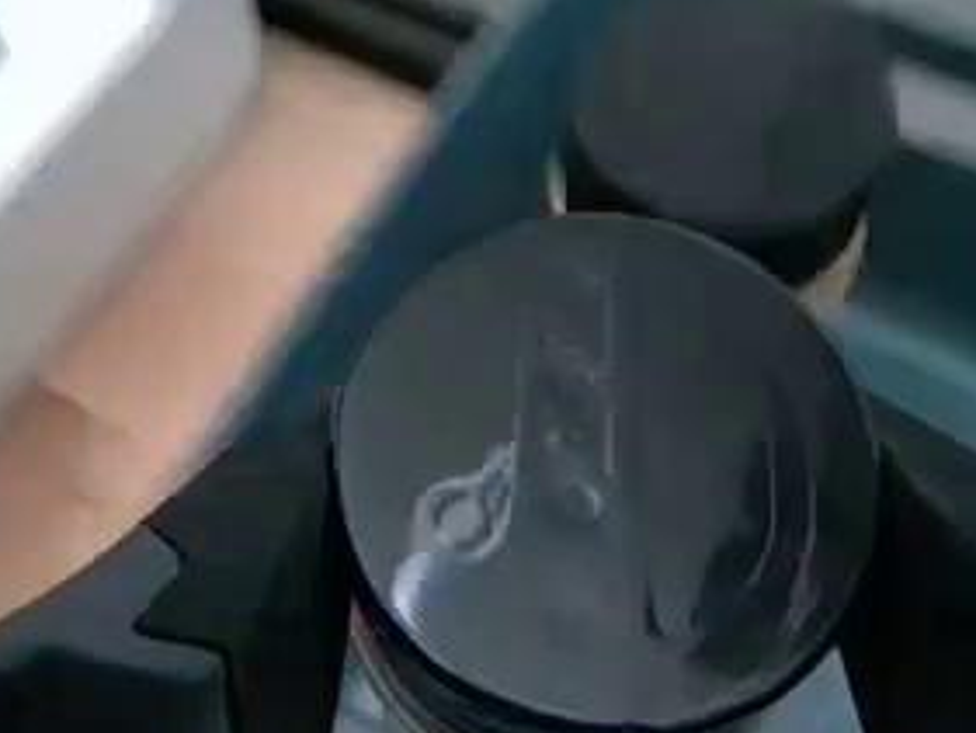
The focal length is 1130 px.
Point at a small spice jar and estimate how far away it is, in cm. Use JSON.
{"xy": [734, 126], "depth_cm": 14.7}
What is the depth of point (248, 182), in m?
0.28
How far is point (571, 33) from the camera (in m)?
0.21
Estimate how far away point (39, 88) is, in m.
0.30
